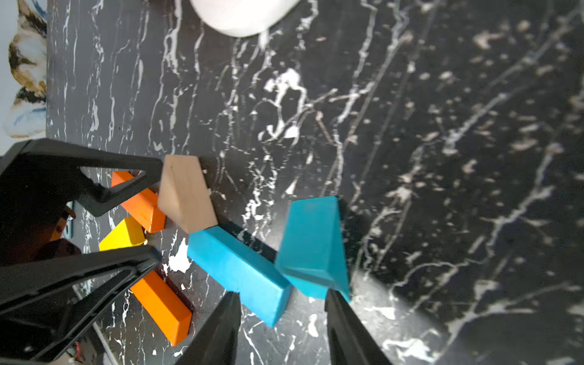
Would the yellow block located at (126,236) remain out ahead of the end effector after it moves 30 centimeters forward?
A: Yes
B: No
B
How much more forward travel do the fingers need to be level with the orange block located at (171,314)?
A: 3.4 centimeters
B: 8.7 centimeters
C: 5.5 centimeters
C
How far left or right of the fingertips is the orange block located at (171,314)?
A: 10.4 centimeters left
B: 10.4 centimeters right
A
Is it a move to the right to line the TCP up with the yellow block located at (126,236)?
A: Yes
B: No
B
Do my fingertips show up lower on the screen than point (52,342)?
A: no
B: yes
A
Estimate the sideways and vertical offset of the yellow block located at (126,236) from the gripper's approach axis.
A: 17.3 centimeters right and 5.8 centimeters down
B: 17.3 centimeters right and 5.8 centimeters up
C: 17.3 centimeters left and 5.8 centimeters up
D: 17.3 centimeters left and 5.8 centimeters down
D
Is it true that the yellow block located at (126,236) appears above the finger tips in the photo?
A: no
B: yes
B
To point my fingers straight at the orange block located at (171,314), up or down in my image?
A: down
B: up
A
